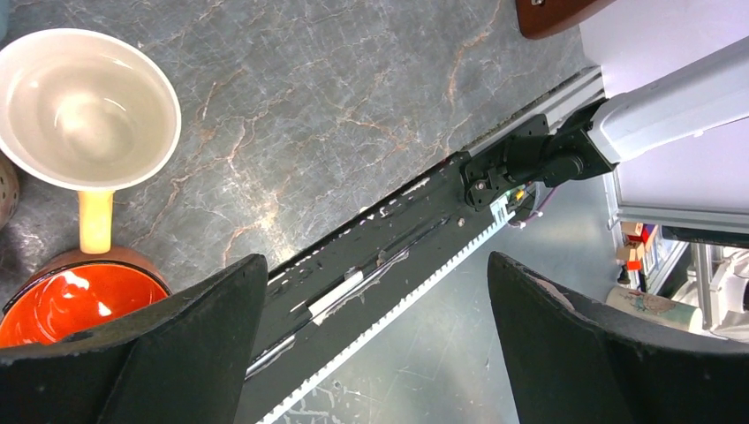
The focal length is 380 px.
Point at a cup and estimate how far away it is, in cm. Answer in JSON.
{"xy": [92, 118], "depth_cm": 26.8}
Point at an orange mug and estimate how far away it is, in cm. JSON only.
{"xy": [89, 287], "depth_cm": 21.7}
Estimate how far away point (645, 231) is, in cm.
79.1
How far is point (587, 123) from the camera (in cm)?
41.2
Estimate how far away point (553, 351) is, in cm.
9.2
